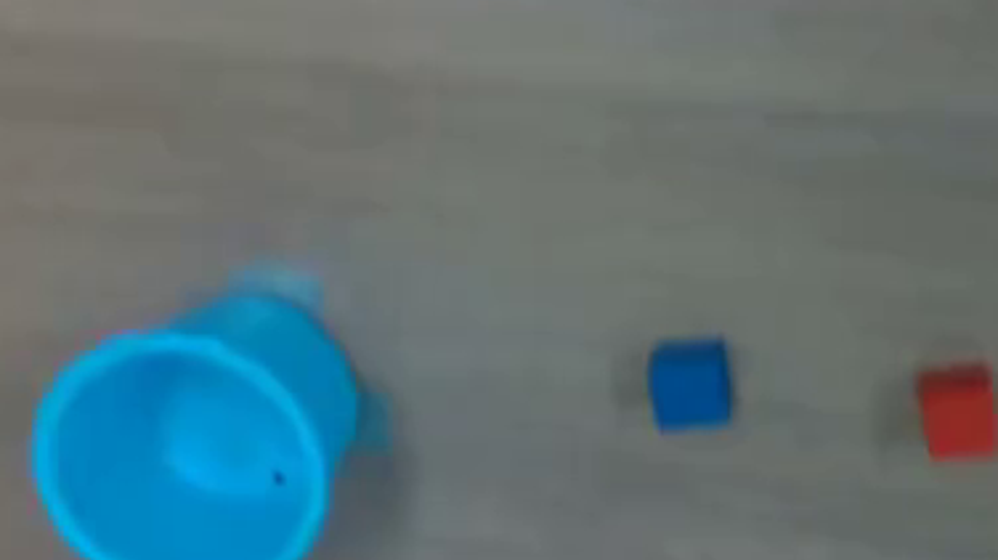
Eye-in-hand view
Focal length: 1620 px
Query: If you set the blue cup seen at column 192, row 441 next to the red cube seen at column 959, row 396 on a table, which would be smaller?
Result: red cube
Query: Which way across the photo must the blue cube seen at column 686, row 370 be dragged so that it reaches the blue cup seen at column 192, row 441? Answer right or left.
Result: left
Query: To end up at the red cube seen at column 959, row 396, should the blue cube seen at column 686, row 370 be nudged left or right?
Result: right
